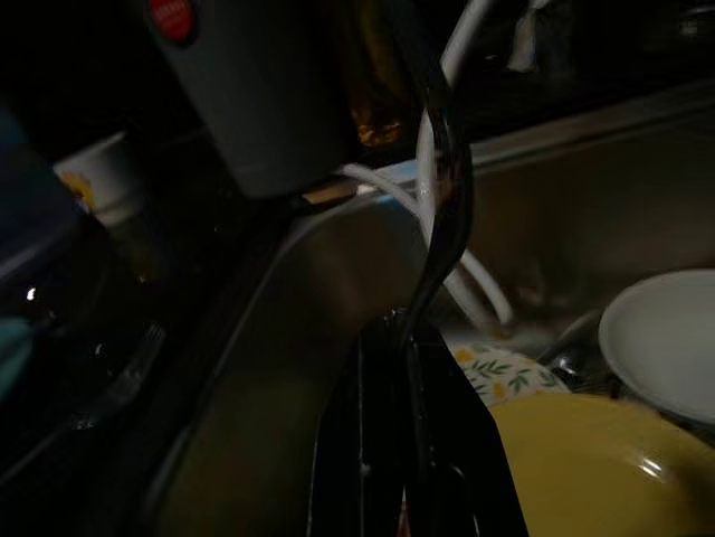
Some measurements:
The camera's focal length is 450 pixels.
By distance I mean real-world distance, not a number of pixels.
- the spot at [521, 18] ↔ the spot at [697, 289] distance: 25.4 cm.
- the spot at [521, 18] distance from viewpoint: 34.1 cm.
- the spot at [645, 440] / the spot at [229, 379] distance: 27.3 cm.
- farther item, the spot at [362, 361] vs the spot at [697, 289]: The spot at [697, 289].
- measured depth of the spot at [683, 84]: 32.2 cm.
